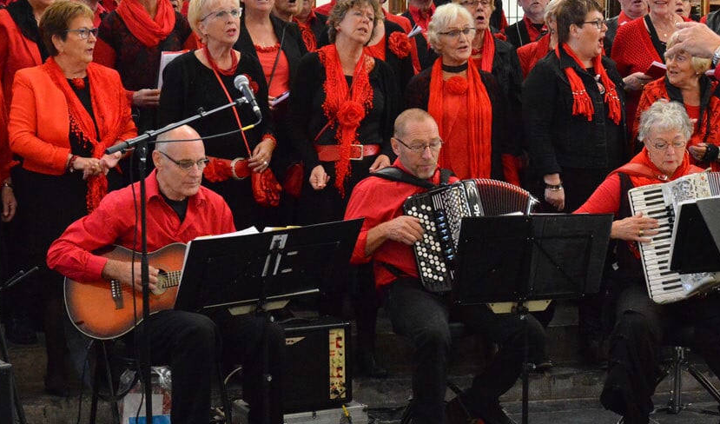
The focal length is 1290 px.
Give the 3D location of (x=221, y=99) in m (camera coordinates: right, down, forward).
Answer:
(-0.62, -0.51, 5.92)

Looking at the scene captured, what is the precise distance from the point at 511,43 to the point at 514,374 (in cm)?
256

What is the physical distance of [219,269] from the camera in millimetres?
4798

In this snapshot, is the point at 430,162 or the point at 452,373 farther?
the point at 452,373

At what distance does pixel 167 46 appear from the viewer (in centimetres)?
643

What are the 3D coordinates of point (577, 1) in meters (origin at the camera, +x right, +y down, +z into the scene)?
(1.06, -1.03, 6.19)

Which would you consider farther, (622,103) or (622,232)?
(622,103)

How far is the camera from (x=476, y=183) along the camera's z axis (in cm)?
547

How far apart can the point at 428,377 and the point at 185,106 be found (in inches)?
66.6

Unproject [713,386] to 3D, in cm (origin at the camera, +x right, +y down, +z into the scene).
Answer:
(182, 90, 657)

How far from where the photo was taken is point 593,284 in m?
5.10

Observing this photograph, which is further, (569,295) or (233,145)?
(233,145)

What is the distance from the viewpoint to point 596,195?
565cm

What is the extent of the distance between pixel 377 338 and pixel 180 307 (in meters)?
1.96

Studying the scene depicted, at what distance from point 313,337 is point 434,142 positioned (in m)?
0.97

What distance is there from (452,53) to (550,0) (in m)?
1.68

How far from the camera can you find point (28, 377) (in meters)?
6.22

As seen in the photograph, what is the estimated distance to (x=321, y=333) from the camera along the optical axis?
5.50 metres

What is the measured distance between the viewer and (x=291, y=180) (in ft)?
20.4

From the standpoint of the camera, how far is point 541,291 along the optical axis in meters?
5.07

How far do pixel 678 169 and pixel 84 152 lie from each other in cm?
261
